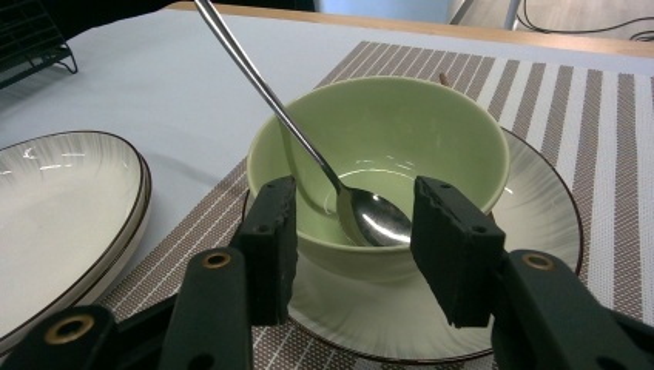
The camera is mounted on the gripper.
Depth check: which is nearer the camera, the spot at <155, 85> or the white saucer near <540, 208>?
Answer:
The white saucer near <540, 208>
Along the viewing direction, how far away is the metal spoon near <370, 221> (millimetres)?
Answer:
169 millimetres
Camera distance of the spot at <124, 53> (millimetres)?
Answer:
469 millimetres
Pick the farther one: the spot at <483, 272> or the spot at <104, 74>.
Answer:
The spot at <104, 74>
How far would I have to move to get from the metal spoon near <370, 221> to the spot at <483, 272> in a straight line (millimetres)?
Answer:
99 millimetres
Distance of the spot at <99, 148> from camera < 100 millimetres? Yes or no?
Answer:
No
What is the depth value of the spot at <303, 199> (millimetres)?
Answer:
207 millimetres
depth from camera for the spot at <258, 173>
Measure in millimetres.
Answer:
166 millimetres
